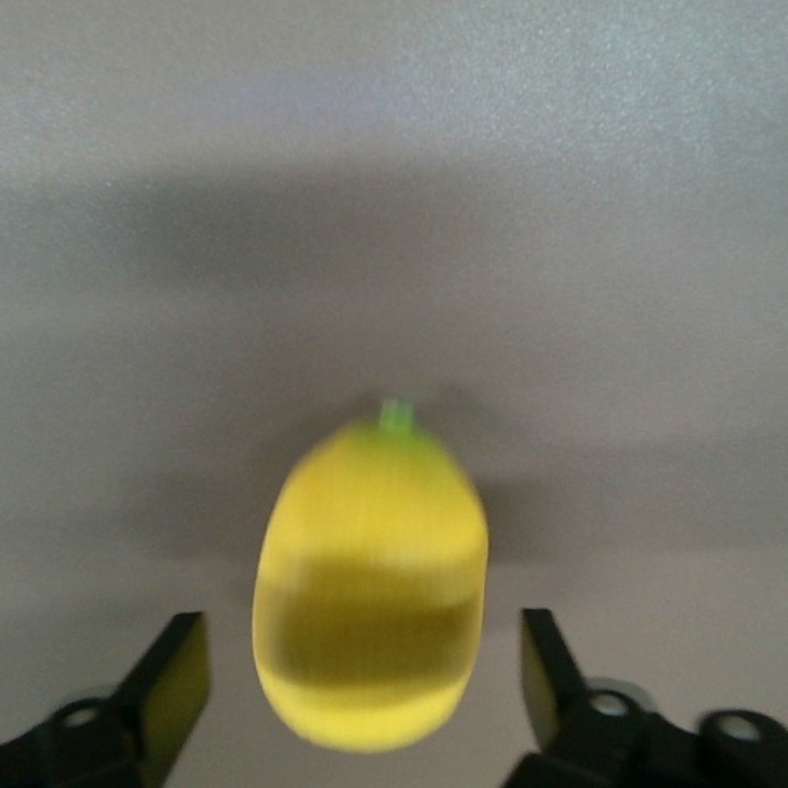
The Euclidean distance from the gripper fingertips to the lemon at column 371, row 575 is 0.022 meters.
